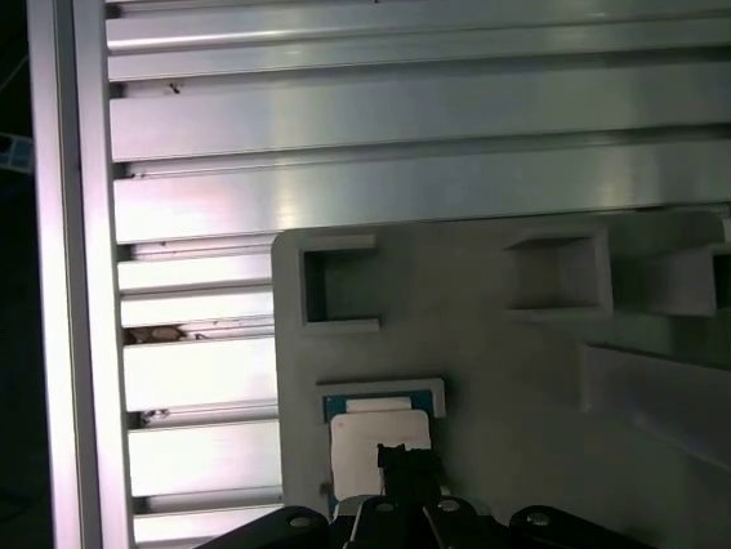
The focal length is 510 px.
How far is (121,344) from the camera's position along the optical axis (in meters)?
0.245

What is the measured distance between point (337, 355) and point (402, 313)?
0.118 ft

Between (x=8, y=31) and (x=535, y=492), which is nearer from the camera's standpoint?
(x=535, y=492)

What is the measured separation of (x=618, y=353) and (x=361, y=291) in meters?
0.113

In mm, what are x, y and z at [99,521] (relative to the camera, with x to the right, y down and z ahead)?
(-125, 117, 241)

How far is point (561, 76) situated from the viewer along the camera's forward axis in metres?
0.249

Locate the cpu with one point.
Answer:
[375,440]

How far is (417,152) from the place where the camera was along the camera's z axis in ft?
0.816

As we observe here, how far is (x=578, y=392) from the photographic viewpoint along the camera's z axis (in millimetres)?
237

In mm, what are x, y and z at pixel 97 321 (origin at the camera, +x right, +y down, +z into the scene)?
(-128, 22, 244)

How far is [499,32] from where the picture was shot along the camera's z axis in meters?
0.251

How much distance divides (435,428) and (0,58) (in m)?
1.283

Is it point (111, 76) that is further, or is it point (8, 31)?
point (8, 31)

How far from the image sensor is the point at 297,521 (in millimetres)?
105

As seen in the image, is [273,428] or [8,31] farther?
[8,31]

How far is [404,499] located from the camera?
0.120 m

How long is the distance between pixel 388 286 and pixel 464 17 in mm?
140

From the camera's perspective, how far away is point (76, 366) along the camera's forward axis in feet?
0.799
